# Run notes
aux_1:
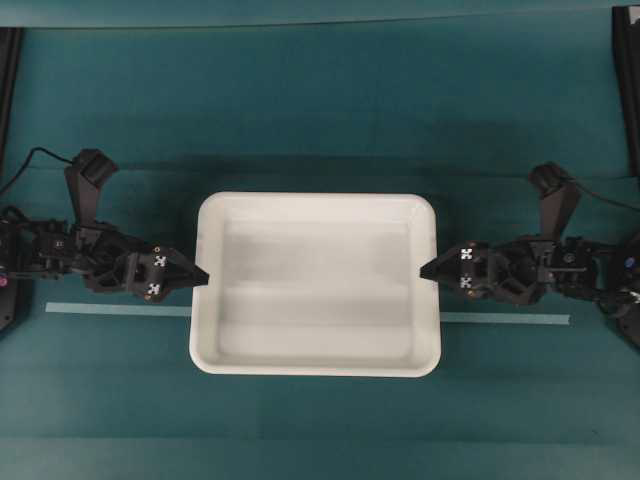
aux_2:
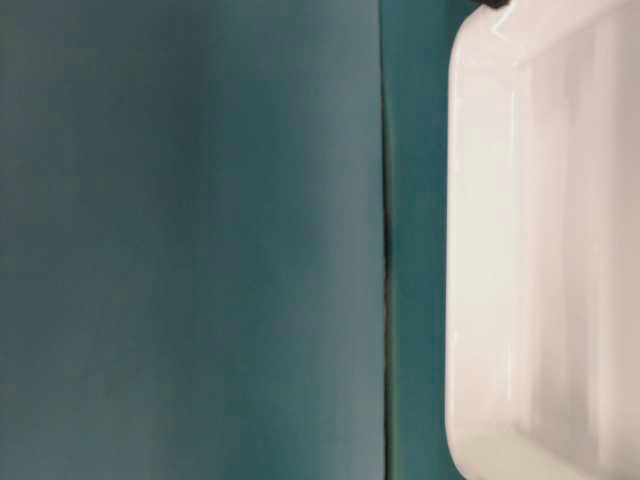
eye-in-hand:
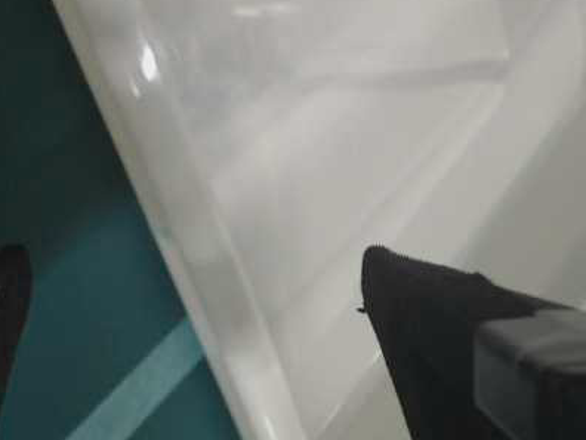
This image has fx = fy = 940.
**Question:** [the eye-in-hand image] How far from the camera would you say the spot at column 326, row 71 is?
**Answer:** ~24.7 cm.

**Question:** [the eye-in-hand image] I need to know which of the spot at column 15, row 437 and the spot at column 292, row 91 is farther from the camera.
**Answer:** The spot at column 292, row 91.

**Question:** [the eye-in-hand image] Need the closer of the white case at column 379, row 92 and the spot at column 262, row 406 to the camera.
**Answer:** The spot at column 262, row 406.

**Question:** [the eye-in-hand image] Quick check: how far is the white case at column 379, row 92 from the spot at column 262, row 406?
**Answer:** ~11.6 cm.

